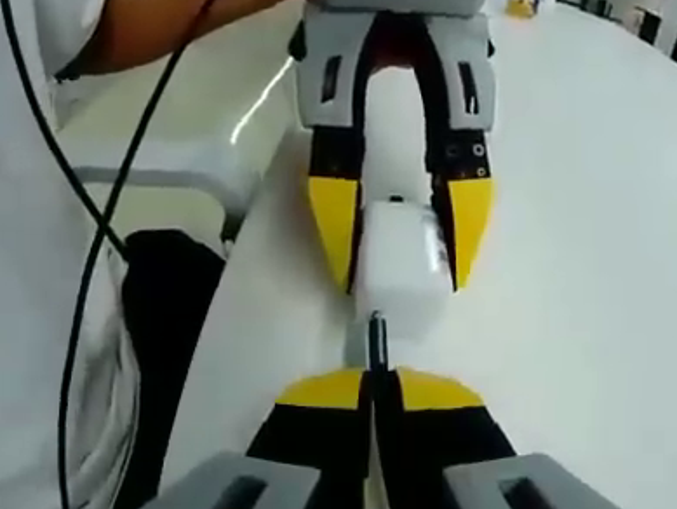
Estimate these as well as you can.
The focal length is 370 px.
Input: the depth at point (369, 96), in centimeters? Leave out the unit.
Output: 30.1
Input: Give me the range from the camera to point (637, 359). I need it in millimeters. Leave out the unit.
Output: 133
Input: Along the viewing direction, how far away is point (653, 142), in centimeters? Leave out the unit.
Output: 29.0
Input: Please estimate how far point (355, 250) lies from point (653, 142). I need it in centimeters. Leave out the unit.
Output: 39.3
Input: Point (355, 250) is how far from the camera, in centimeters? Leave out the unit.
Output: 16.0
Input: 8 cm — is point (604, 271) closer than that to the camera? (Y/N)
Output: N
